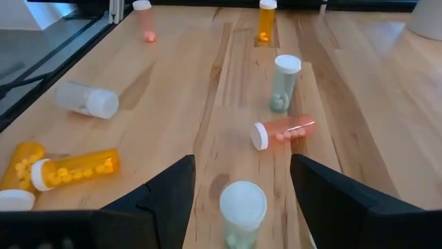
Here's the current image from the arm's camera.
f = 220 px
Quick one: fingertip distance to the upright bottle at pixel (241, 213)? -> approx. 3.0 centimetres
